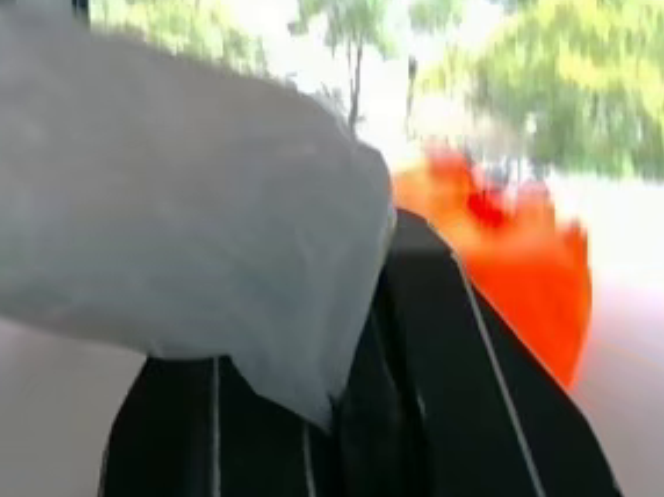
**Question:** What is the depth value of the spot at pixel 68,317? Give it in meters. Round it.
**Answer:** 0.08

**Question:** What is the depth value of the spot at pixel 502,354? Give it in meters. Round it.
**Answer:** 0.07

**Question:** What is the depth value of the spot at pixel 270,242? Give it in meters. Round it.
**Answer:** 0.07

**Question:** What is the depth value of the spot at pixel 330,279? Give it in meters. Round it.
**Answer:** 0.07

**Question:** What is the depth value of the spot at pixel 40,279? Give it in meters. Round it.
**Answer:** 0.08

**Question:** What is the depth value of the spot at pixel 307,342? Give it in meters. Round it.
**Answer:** 0.07

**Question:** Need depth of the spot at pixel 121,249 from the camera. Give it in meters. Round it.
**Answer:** 0.08

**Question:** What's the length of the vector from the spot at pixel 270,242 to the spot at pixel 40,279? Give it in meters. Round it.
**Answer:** 0.02

